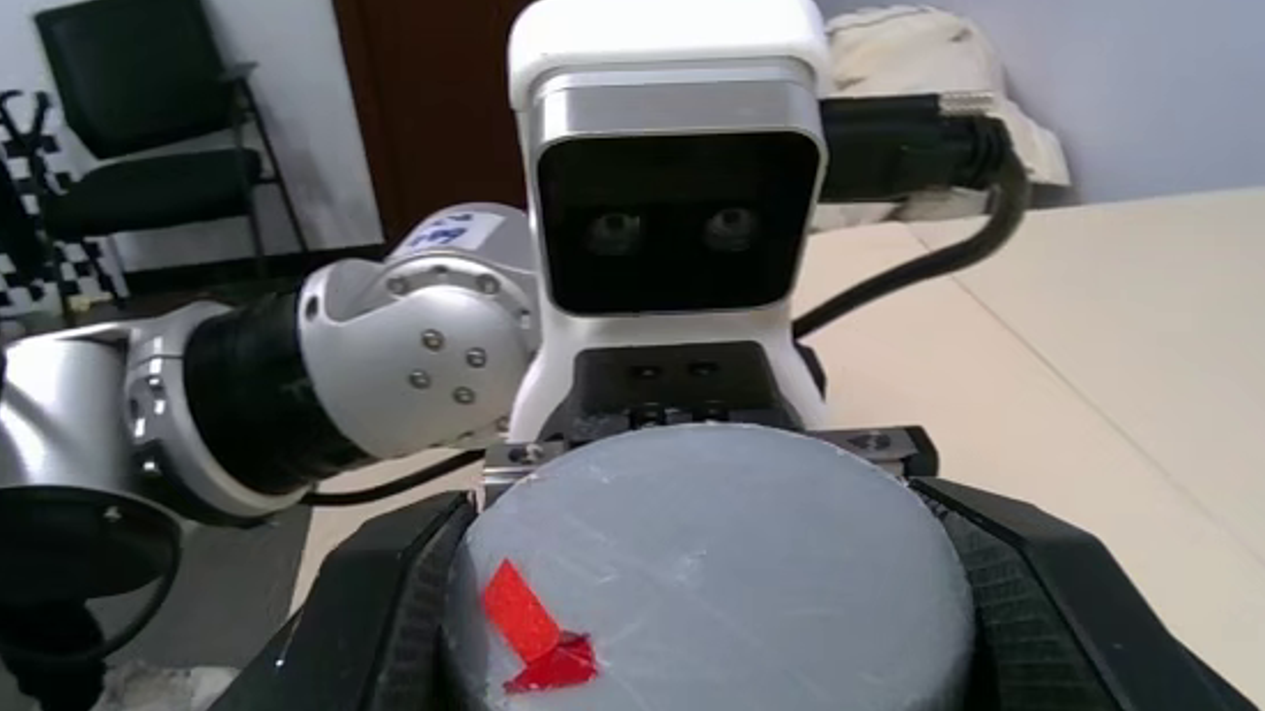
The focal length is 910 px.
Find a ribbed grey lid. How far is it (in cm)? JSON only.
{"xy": [767, 599], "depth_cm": 7.5}
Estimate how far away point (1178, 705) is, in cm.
6.1
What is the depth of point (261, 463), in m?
0.260
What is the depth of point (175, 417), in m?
0.253
